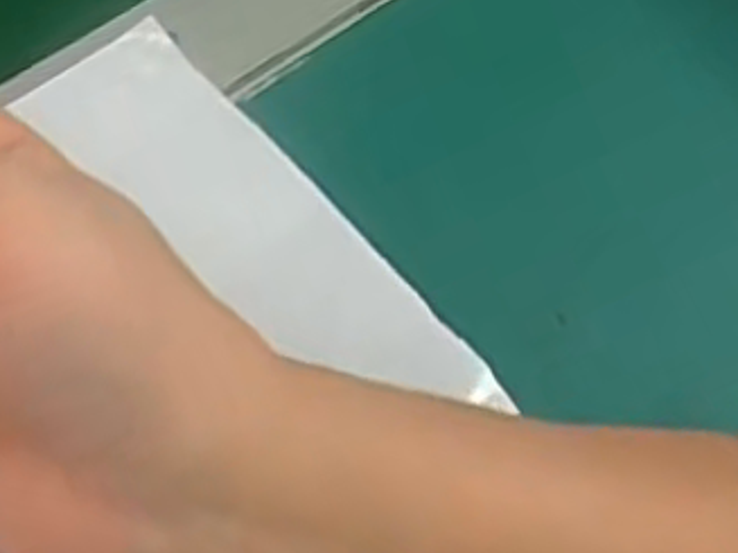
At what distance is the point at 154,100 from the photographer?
36.1cm

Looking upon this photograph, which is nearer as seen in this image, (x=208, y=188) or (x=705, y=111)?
(x=208, y=188)

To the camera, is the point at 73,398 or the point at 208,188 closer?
the point at 73,398

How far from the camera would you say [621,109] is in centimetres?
45.3

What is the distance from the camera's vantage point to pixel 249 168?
0.36 metres

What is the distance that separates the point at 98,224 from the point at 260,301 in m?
0.14

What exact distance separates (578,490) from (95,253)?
95 millimetres

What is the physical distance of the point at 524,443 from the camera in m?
0.24

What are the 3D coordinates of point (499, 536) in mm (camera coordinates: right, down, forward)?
(21, 44, 230)

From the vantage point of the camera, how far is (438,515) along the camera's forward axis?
22.7cm

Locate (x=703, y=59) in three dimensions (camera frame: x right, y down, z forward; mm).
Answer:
(104, -70, 441)

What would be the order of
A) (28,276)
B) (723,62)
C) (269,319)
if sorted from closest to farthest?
(28,276) → (269,319) → (723,62)

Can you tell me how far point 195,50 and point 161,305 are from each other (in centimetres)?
17.0

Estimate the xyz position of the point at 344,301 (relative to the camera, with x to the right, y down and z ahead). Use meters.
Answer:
(-0.008, 0.007, 0.352)

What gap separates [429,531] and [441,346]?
0.412 feet

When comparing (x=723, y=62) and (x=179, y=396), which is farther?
(x=723, y=62)

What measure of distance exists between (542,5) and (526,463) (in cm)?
25.2

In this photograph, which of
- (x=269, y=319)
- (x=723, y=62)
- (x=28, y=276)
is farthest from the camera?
(x=723, y=62)

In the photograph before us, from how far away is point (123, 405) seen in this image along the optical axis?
0.21 metres

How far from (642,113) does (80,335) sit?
0.939 ft

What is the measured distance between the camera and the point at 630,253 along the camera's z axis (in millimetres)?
467

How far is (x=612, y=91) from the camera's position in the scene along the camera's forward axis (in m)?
0.45

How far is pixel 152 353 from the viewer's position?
212 millimetres
